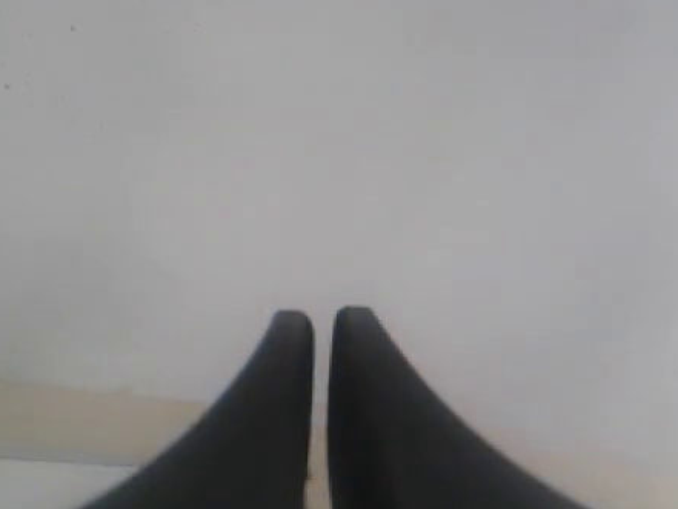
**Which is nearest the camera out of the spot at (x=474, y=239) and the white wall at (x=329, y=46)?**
white wall at (x=329, y=46)

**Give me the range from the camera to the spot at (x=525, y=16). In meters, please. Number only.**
0.681

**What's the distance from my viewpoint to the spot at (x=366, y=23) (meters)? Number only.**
0.644

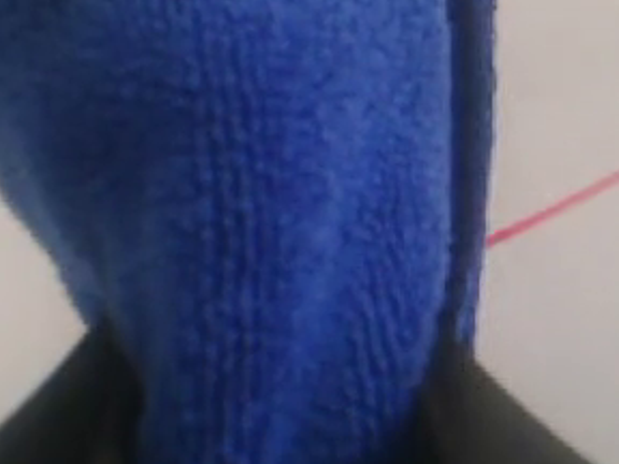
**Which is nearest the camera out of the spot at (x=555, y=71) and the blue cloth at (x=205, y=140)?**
blue cloth at (x=205, y=140)

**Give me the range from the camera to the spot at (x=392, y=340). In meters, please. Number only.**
0.100

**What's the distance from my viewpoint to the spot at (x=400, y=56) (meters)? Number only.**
0.099

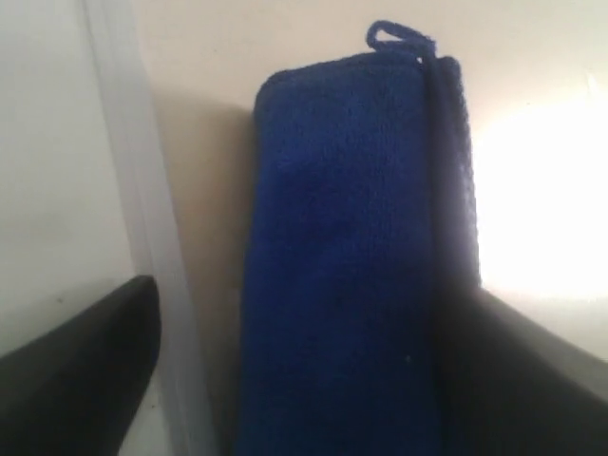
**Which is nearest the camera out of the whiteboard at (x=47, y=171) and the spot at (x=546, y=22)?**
whiteboard at (x=47, y=171)

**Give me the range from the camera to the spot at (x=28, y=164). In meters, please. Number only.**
0.121

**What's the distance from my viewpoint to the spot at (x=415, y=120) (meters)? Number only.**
0.118

